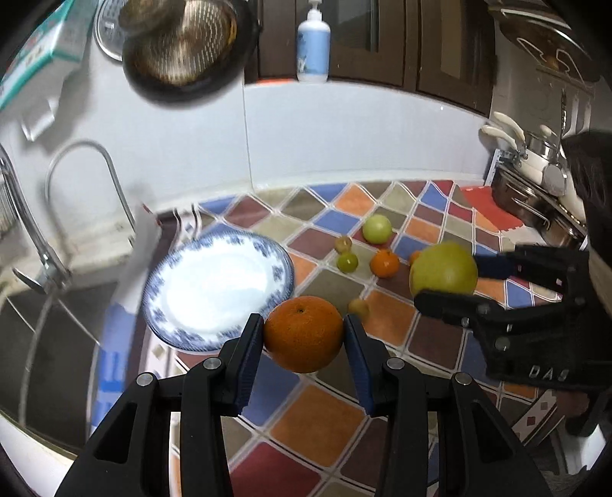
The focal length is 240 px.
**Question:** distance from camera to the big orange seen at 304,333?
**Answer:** 10.1 centimetres

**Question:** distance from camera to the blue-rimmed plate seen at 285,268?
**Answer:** 32.4 centimetres

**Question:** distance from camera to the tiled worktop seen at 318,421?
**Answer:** 18.6 centimetres

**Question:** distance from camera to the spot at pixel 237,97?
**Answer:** 32.2 centimetres

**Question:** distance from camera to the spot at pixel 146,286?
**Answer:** 29.5 centimetres

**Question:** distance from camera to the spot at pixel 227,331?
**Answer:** 25.3 centimetres

